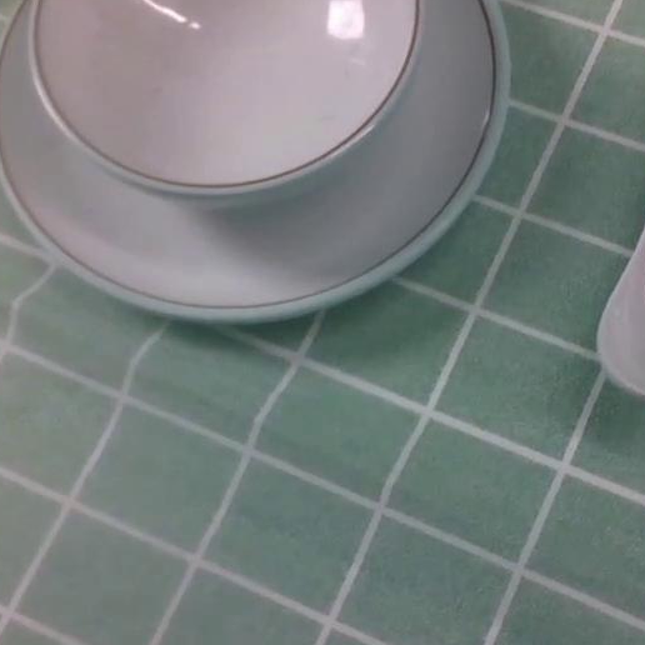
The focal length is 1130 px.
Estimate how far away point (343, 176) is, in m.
0.386
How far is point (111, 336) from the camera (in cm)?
39.0
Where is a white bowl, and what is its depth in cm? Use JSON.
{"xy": [224, 45], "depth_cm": 36.7}
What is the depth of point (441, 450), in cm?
36.9
